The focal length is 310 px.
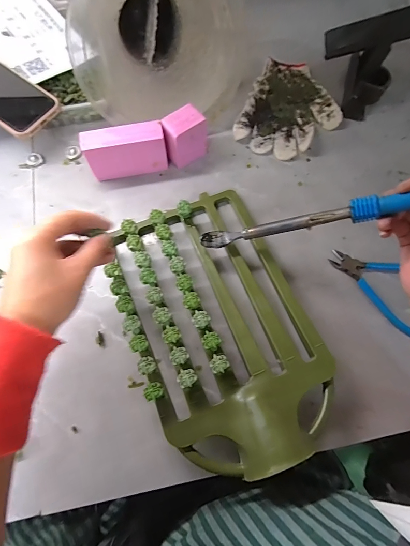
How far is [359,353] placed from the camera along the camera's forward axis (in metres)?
0.395

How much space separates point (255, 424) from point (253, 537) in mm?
94

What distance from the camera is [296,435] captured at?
1.001 ft

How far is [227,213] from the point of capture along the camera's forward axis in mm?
453

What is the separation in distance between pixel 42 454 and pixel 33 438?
2.1 centimetres

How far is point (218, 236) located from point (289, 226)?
89 mm

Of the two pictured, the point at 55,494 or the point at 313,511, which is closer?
the point at 313,511

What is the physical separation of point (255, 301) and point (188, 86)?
1.160 feet

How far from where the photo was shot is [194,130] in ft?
1.404

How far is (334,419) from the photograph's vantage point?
1.228 ft

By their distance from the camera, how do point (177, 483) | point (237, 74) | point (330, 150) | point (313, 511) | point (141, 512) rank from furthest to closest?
point (330, 150)
point (237, 74)
point (141, 512)
point (177, 483)
point (313, 511)

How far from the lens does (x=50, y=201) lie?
45.3 centimetres

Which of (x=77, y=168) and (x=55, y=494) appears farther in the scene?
(x=77, y=168)

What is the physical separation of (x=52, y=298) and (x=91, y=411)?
180mm

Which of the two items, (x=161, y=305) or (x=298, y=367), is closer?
(x=298, y=367)

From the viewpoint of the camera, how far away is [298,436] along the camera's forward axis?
30.5cm

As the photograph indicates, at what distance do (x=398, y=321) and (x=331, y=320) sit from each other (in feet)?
0.264

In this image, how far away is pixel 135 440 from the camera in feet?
1.163

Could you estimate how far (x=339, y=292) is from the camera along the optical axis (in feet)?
1.351

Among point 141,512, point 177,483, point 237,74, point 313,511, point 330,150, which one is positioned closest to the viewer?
point 313,511

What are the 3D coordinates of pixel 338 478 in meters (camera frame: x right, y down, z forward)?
(0.188, 0.289, 0.434)

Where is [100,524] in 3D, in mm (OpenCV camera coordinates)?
(-157, 379, 465)

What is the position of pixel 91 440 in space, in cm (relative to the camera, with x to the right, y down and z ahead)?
(-13.0, 19.2, 35.3)
